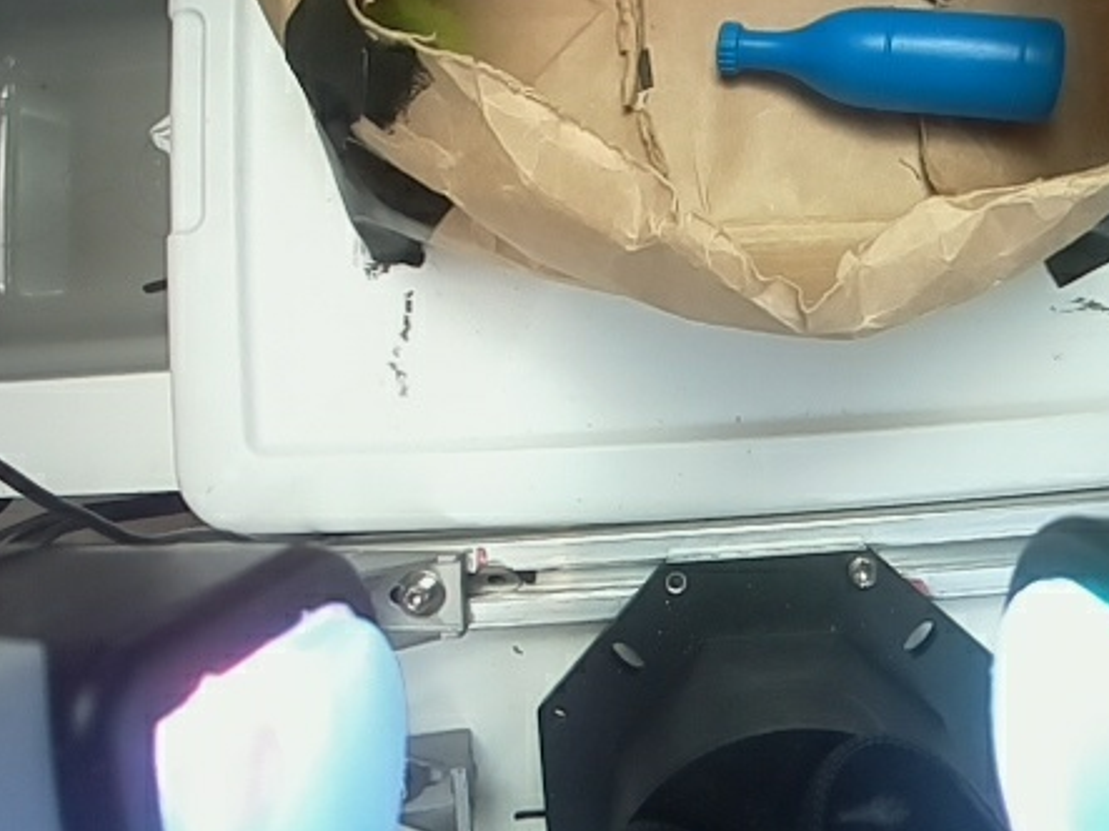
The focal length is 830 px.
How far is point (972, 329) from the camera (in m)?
0.282
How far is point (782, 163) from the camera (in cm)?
28.9
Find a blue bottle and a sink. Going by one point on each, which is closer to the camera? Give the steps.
Blue bottle: at (902, 61), depth ≈ 26.4 cm
Sink: at (28, 141), depth ≈ 35.1 cm
Comparison: 26.4 < 35.1
Answer: blue bottle
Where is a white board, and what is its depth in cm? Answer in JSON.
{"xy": [732, 416], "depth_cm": 28.1}
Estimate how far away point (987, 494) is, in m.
0.279
